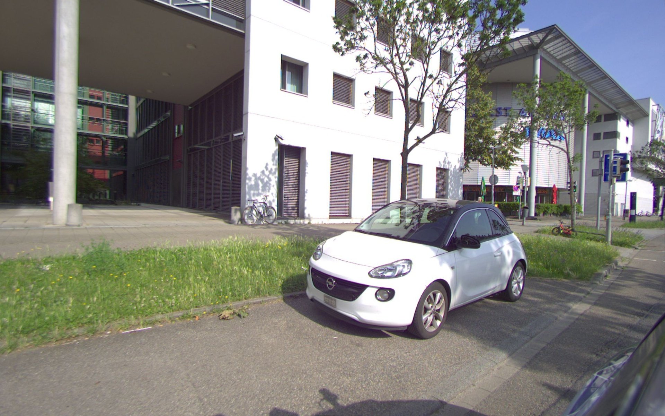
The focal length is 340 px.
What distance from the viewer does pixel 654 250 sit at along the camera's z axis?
41.4 ft

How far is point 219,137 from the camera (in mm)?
19266

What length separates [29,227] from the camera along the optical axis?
9.25m

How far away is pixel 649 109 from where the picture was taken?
189 feet

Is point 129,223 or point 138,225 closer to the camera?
point 138,225

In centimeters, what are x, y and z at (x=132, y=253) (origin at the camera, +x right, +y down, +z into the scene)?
(-323, 79, 567)

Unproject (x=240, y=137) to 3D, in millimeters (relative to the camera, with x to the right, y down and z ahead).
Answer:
(-3313, -2400, 12949)

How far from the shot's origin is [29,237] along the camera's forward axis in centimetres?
771

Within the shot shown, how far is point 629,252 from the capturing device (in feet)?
38.9

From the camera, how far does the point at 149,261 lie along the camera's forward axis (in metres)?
5.37

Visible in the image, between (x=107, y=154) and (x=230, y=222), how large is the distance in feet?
113

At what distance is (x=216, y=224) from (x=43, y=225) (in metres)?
4.73

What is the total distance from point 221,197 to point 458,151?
14.7 m

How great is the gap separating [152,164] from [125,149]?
1078 centimetres

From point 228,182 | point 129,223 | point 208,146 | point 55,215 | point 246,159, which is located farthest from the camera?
point 208,146

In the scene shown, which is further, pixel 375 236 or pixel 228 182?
pixel 228 182

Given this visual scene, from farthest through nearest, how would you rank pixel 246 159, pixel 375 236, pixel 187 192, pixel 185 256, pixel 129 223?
pixel 187 192
pixel 246 159
pixel 129 223
pixel 185 256
pixel 375 236

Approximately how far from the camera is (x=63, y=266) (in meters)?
5.03

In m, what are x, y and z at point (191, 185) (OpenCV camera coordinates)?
(-9.22, -1.16, 23.14)

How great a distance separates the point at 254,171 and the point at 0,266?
896 cm

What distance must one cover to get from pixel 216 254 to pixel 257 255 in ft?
2.30

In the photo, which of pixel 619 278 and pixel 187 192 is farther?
pixel 187 192

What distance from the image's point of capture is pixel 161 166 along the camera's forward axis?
29.4 metres
